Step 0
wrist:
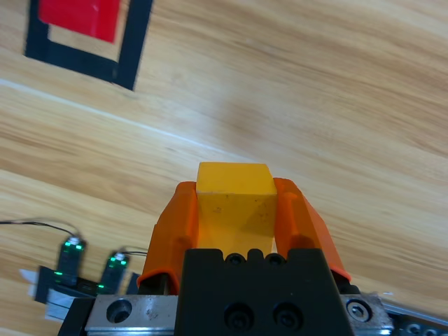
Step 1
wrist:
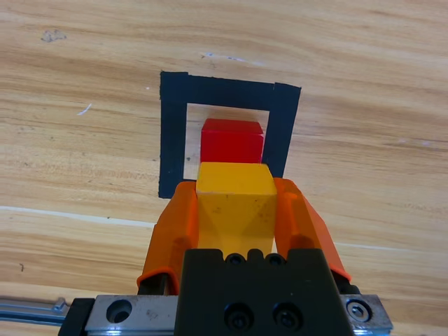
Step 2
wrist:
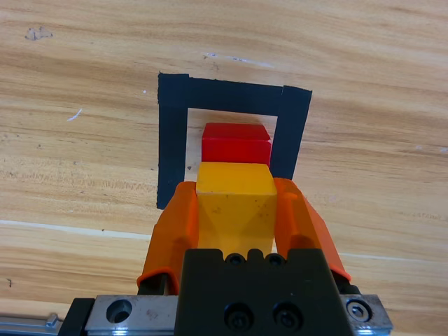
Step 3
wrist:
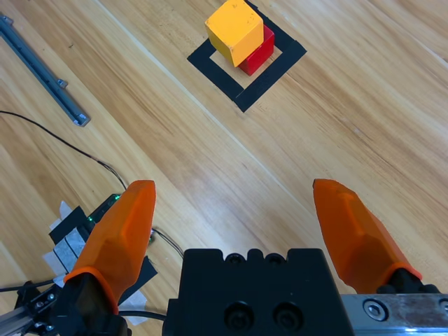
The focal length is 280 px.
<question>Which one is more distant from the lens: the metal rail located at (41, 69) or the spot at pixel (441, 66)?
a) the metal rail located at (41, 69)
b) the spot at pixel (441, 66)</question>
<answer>a) the metal rail located at (41, 69)</answer>
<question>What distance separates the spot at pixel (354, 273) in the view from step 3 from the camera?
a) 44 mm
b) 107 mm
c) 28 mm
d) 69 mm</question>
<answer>b) 107 mm</answer>
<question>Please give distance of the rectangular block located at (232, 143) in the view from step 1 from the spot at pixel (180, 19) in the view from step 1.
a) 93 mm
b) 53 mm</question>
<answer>a) 93 mm</answer>
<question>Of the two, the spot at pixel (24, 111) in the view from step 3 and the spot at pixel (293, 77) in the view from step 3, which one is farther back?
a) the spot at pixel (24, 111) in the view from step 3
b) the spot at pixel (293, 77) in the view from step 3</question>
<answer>a) the spot at pixel (24, 111) in the view from step 3</answer>
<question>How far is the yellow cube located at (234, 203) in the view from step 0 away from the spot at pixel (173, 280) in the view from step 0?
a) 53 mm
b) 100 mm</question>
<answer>a) 53 mm</answer>
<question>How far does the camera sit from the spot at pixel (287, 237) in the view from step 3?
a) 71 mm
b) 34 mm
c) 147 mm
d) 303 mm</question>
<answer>d) 303 mm</answer>
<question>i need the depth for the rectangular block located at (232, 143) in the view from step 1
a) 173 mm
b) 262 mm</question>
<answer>a) 173 mm</answer>
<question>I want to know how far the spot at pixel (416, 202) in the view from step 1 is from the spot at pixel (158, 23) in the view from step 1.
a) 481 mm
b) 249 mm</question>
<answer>b) 249 mm</answer>
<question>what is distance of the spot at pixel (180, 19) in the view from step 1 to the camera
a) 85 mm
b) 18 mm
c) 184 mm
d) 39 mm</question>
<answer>c) 184 mm</answer>
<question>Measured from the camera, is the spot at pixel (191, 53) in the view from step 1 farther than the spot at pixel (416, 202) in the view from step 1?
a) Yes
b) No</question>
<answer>b) No</answer>
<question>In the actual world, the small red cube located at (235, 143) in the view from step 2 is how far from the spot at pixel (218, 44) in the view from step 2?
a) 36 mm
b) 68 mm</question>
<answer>b) 68 mm</answer>
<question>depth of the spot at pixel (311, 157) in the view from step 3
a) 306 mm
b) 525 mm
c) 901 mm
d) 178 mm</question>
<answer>a) 306 mm</answer>
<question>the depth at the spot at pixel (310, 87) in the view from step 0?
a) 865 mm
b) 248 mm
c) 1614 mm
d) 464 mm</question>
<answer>b) 248 mm</answer>
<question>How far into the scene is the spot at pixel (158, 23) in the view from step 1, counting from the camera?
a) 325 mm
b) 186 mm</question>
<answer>b) 186 mm</answer>
